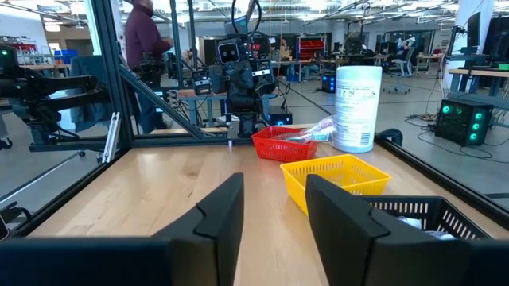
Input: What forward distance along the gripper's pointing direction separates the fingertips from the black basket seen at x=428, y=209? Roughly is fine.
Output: About 8 inches
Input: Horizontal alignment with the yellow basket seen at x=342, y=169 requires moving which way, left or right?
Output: Right
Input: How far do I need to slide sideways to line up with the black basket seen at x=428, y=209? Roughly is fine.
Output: Right 9 inches
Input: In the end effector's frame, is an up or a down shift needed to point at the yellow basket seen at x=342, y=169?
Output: Down
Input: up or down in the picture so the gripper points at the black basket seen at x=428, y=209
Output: Down
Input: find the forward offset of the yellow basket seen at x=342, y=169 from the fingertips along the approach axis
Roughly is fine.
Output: About 14 inches
